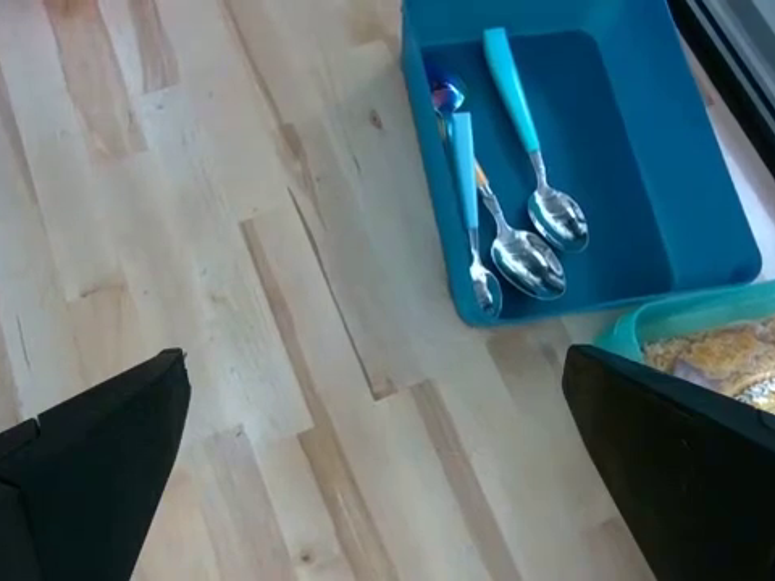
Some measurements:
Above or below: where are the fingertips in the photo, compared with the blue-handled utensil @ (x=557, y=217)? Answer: below
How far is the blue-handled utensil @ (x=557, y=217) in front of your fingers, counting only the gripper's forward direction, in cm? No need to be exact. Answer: 27 centimetres
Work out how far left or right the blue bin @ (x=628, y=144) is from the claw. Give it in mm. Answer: right 214 millimetres
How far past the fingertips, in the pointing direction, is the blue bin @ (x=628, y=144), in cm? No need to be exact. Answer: 33 centimetres
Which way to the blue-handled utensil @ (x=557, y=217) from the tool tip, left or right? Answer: right
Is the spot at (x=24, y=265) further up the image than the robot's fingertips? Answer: yes
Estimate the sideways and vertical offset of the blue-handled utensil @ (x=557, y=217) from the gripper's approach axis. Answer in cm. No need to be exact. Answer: right 14 centimetres, then down 3 centimetres
